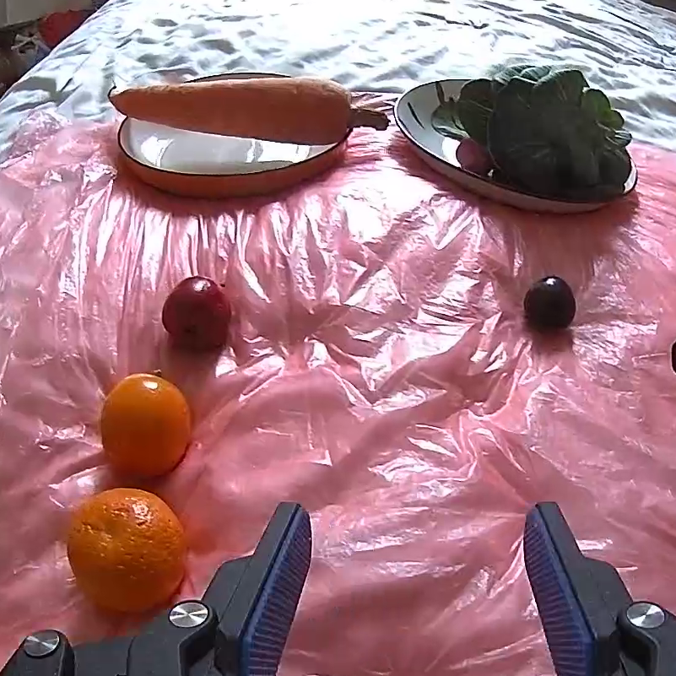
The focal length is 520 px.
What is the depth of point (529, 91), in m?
0.29
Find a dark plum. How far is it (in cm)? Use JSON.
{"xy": [549, 301], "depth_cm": 25.4}
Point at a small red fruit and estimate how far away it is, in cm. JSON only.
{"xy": [195, 310], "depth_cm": 21.4}
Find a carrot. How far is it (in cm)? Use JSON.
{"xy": [240, 107], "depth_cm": 29.8}
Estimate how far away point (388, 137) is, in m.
0.36
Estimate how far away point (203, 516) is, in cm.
18.0
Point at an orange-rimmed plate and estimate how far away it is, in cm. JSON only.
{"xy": [234, 158], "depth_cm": 30.9}
